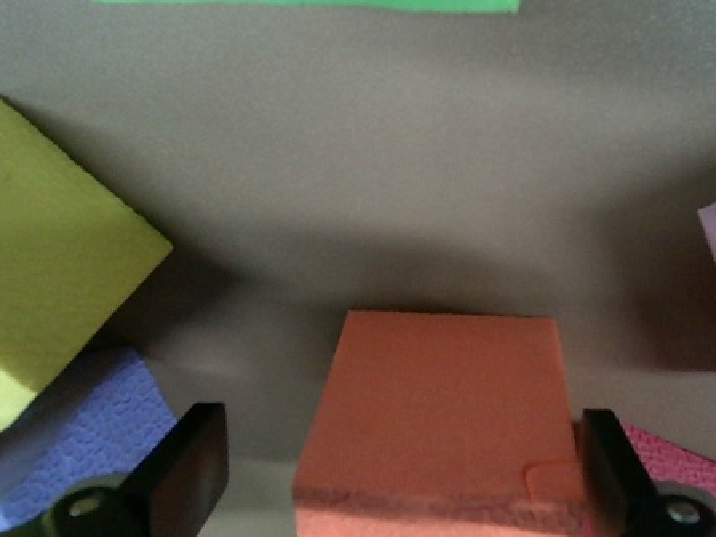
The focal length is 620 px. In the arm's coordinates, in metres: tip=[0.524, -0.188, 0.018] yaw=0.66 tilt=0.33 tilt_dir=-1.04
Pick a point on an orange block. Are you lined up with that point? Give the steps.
Orange block: at (438, 430)
Spot straight below the gripper: (404, 440)
Error right in the picture ≈ 0.011 m
Error up in the picture ≈ 0.022 m
Picture right, in the arm's axes = (cos(yaw), sin(yaw)) = (cos(0.66), sin(0.66)) = (0.790, 0.613)
Picture up, in the arm's axes = (-sin(yaw), cos(yaw)) = (-0.613, 0.790)
Move = error right × picture right + error up × picture up = 0.011 × (0.790, 0.613) + 0.022 × (-0.613, 0.790) = (-0.005, 0.024) m
Goal = tip + move = (0.524, -0.188) + (-0.005, 0.024) = (0.519, -0.164) m
Distance to move = √((-0.005)² + 0.024²) = 0.025 m
Lined up (within 0.02 m)? 0.025 ≥ 0.02, so no
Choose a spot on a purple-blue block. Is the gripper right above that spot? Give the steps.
Purple-blue block: at (72, 430)
Spot straight below the gripper: (404, 440)
Error right in the picture ≈ -0.085 m
Error up in the picture ≈ 0.008 m
Picture right, in the arm's axes = (cos(yaw), sin(yaw)) = (cos(0.66), sin(0.66)) = (0.790, 0.613)
Picture up, in the arm's axes = (-sin(yaw), cos(yaw)) = (-0.613, 0.790)
Move = error right × picture right + error up × picture up = -0.085 × (0.790, 0.613) + 0.008 × (-0.613, 0.790) = (-0.072, -0.046) m
Goal = tip + move = (0.524, -0.188) + (-0.072, -0.046) = (0.452, -0.234) m
Distance to move = √((-0.072)² + (-0.046)²) = 0.085 m
Lined up (within 0.02 m)? 0.085 ≥ 0.02, so no
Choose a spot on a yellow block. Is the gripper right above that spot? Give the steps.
Yellow block: at (13, 256)
Spot straight below the gripper: (404, 440)
Error right in the picture ≈ -0.080 m
Error up in the picture ≈ 0.061 m
Picture right, in the arm's axes = (cos(yaw), sin(yaw)) = (cos(0.66), sin(0.66)) = (0.790, 0.613)
Picture up, in the arm's axes = (-sin(yaw), cos(yaw)) = (-0.613, 0.790)
Move = error right × picture right + error up × picture up = -0.080 × (0.790, 0.613) + 0.061 × (-0.613, 0.790) = (-0.101, -0.001) m
Goal = tip + move = (0.524, -0.188) + (-0.101, -0.001) = (0.423, -0.189) m
Distance to move = √((-0.101)² + (-0.001)²) = 0.101 m
Lined up (within 0.02 m)? 0.101 ≥ 0.02, so no
